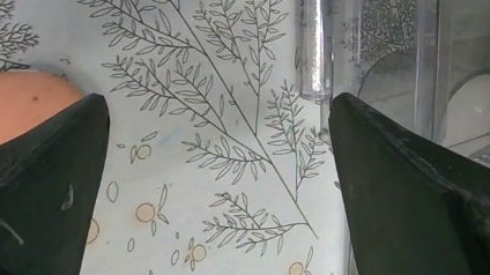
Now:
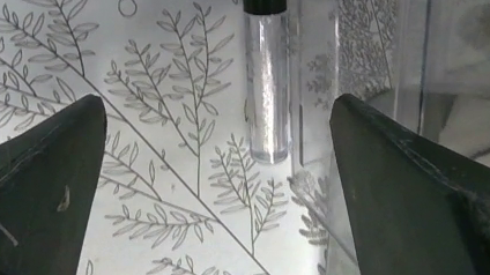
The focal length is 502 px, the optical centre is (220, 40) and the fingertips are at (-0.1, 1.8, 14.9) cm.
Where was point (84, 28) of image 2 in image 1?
out of view
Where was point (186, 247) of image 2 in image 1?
[243, 184]
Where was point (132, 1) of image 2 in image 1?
out of view
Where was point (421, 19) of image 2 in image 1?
out of view
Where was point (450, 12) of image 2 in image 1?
out of view
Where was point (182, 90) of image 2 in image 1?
[249, 34]
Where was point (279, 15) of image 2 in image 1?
out of view
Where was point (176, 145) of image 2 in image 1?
[242, 82]
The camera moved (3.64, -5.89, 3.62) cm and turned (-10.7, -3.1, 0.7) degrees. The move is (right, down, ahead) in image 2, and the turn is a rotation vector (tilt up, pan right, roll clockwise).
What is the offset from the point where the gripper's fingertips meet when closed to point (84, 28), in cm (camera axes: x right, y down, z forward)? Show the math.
In image 1: out of view, so can't triangulate
Estimated depth: about 15.0 cm
Right of the camera = (x - centre x) * depth / focal length = (84 - 220) * 15.0 / 502 = -4.1 cm
Down from the camera = (y - centre y) * depth / focal length = (28 - 40) * 15.0 / 502 = -0.4 cm
Offset = (right, down, depth) - fingertips = (-4.1, -0.4, 15.0) - (-0.1, 1.8, 14.9) = (-4.0, -2.2, 0.1) cm
Would closing now pinch that exact spot? no
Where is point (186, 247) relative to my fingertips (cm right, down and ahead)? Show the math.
In image 1: (243, 184)
Lens distortion: small
Corrected for the turn = (243, 184) rotated by (10.7, 3.1, -0.7) degrees = (270, 87)
Parallax in y = 87 - 247 = -160 px
Pixels from centre = 87 - 40 = 47 px
Depth = (focal length * move down - pixels from centre * move ahead) / parallax = (502 * (-5.89) - 47 * 3.62) / (-160) = (-2956.78 - 170.14) / (-160) = -3126.92 / (-160) = 19.5 cm
Right of the camera = (x - centre x) * depth / focal length = (186 - 220) * 19.5 / 502 = -1.3 cm
Down from the camera = (y - centre y) * depth / focal length = (247 - 40) * 19.5 / 502 = 8.0 cm
Offset = (right, down, depth) - fingertips = (-1.3, 8.0, 19.5) - (-0.1, 1.8, 14.9) = (-1.2, 6.2, 4.6) cm
Would closing now pinch that exact spot? no
